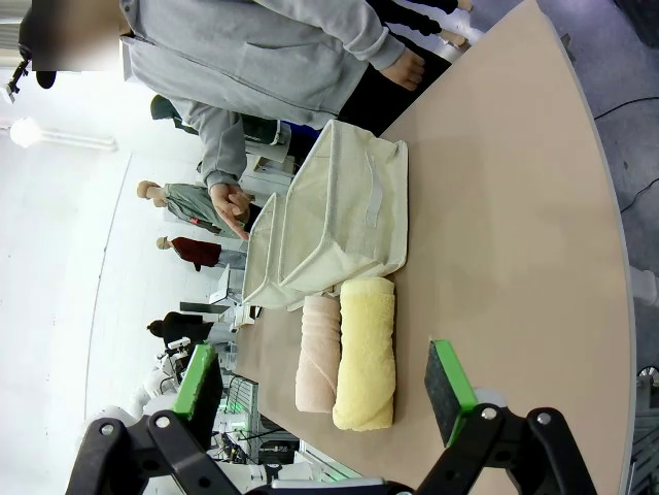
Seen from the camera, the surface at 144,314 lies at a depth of 4.396 meters.
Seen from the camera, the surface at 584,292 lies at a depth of 0.262 meters.
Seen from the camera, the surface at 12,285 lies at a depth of 3.627 meters.
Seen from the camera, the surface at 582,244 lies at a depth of 0.272 meters.
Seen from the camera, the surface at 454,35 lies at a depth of 1.605 meters.
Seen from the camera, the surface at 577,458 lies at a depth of 0.070 meters.
